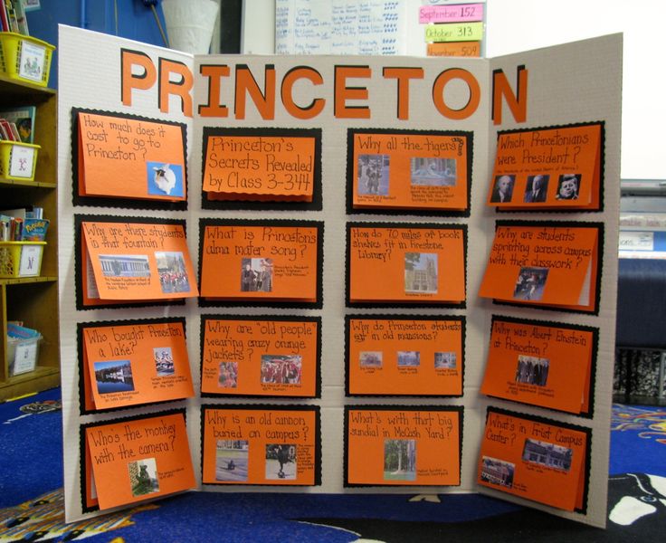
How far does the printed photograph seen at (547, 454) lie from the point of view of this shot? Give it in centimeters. 143.3 cm
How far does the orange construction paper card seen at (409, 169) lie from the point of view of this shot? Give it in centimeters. 147.3 cm
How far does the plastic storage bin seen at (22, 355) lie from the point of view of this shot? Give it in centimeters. 238.7 cm
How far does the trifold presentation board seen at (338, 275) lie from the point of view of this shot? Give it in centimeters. 148.6 cm
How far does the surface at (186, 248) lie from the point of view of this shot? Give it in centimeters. 147.6 cm
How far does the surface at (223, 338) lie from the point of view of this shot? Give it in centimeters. 148.3 cm
